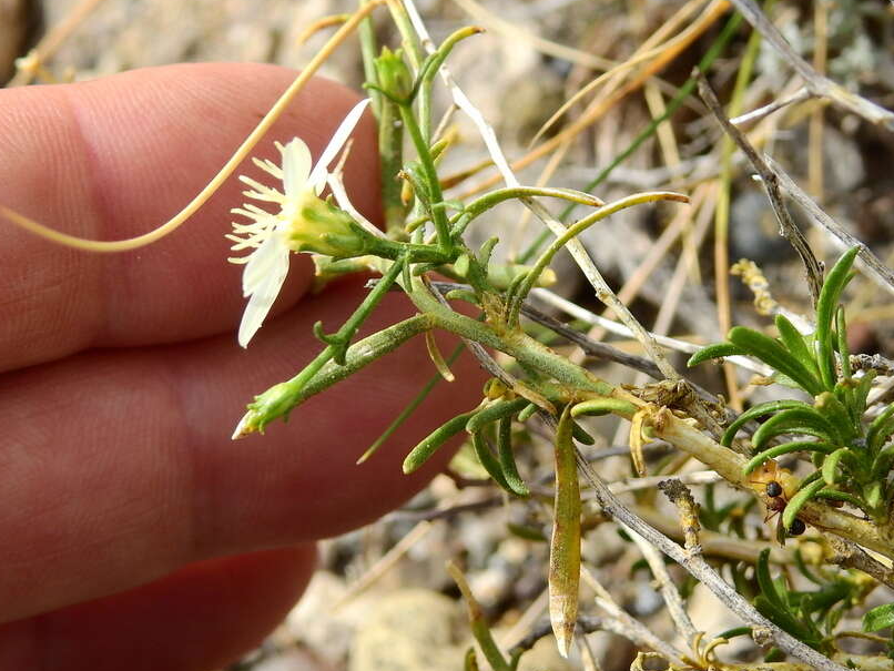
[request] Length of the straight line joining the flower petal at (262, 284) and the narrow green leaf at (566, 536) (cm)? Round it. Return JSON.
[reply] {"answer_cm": 2}
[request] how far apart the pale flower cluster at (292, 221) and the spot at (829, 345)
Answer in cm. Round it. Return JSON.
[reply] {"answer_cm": 3}
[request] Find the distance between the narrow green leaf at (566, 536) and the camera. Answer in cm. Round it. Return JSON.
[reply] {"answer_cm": 11}
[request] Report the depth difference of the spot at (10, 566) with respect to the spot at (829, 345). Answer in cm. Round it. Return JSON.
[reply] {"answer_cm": 4}
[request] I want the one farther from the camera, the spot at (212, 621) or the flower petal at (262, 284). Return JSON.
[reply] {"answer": "spot at (212, 621)"}
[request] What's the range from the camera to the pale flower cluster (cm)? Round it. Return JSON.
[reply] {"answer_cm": 11}
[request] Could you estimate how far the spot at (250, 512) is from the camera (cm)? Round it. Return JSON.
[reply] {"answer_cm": 15}
